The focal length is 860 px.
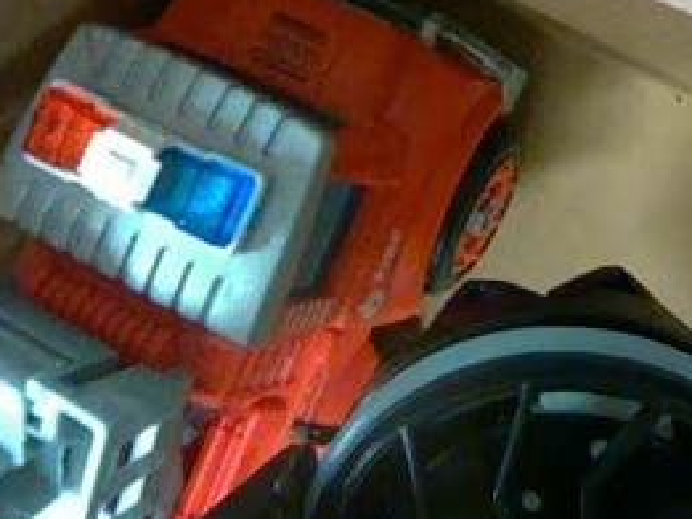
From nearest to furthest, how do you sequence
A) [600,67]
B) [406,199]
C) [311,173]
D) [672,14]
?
[672,14] → [311,173] → [406,199] → [600,67]

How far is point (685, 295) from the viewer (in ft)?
0.509

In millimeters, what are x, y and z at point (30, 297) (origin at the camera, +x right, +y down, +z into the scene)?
(-38, 4, 120)

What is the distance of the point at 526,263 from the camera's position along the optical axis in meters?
0.166

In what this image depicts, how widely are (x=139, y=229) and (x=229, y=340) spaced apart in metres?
0.018

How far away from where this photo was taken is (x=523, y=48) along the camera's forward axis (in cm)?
16.0

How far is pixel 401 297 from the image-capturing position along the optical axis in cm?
14.1

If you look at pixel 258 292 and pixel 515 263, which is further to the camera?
pixel 515 263

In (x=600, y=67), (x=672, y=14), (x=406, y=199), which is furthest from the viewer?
(x=600, y=67)

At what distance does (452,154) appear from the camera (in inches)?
5.35

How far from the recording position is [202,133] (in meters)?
0.112

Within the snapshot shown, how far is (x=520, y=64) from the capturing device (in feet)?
0.524

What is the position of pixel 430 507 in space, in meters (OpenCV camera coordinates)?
(0.008, 0.023, 0.083)

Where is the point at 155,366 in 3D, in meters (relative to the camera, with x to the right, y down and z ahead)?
(-0.023, 0.013, 0.116)

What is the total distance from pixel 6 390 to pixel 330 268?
42 mm

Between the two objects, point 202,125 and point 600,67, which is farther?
point 600,67

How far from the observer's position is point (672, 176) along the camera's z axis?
153mm

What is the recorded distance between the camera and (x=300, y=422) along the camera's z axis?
0.459 ft

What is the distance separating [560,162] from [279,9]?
61mm

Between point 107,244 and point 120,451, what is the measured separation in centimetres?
2.5

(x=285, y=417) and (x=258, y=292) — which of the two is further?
(x=285, y=417)

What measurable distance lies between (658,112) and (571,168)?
20 millimetres
